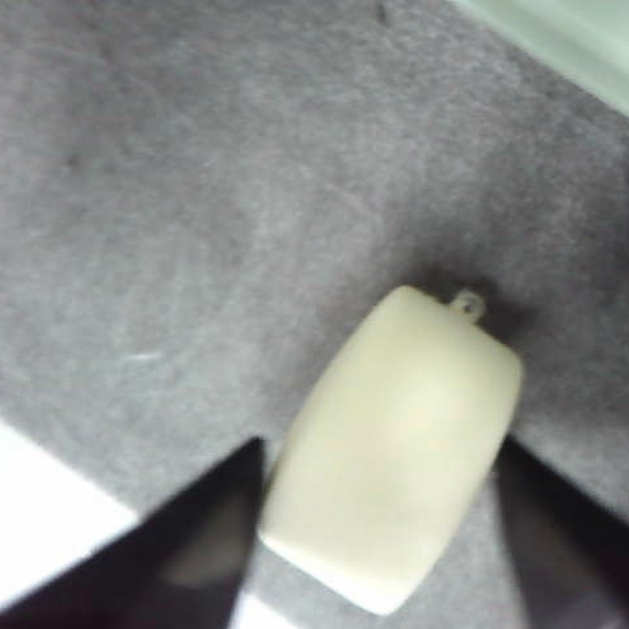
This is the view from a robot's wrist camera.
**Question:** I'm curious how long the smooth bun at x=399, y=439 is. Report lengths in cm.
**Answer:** It measures roughly 6.4 centimetres.

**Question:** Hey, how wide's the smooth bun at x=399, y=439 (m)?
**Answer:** Something like 0.037 metres.

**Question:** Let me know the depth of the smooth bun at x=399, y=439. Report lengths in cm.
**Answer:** It's about 10.4 centimetres away.

